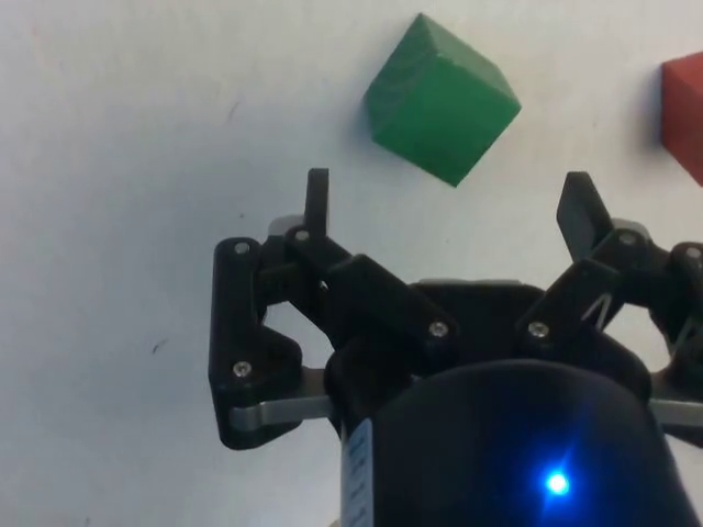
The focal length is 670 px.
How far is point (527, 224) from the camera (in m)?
0.404
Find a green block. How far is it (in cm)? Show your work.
Pixel: (441, 101)
Opposite edges: (403, 156), (476, 52)
Span in pixels = √((476 - 403)² + (156 - 52)²) = 127 px
Real span ≈ 6.1 cm
Depth = focal length · real span / span in pixels = 670 · 6.1 / 127 = 32.2 cm
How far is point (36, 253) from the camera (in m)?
0.389
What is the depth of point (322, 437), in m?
0.517
